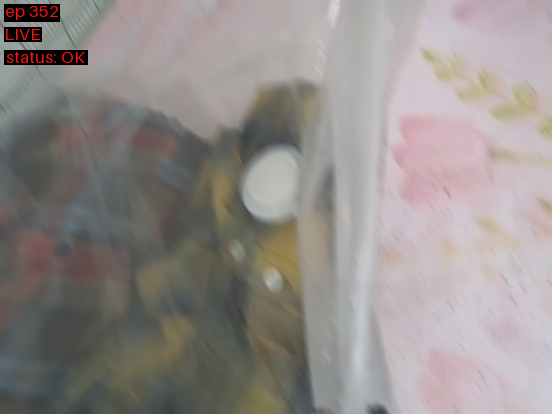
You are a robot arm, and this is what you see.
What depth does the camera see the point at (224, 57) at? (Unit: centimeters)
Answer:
52.2
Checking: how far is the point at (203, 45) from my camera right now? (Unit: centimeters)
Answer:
54.2
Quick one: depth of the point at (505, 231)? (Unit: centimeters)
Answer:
33.4
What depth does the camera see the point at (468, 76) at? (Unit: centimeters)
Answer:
42.2
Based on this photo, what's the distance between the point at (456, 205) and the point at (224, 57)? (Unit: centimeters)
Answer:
33.3
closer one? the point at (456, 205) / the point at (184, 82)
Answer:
point at (456, 205)
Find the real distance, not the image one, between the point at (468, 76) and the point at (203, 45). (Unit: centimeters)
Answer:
33.3
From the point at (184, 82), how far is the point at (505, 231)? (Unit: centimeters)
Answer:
39.8
